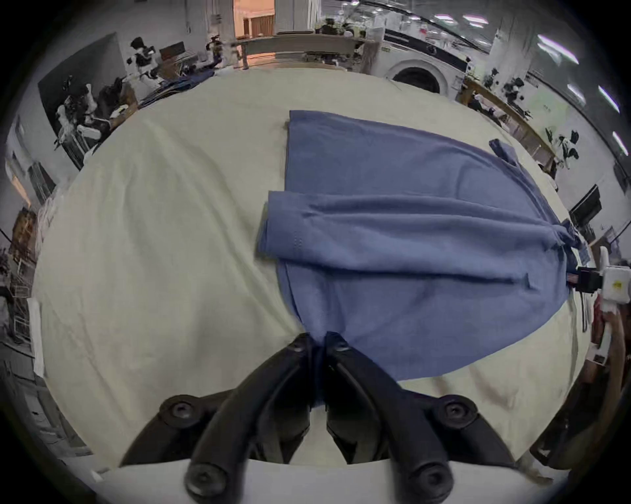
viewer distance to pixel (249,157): 18.1 centimetres
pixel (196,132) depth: 21.1 centimetres
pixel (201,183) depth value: 16.3 centimetres
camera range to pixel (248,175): 16.9 centimetres
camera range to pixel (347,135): 18.7 centimetres
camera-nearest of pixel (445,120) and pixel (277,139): pixel (277,139)
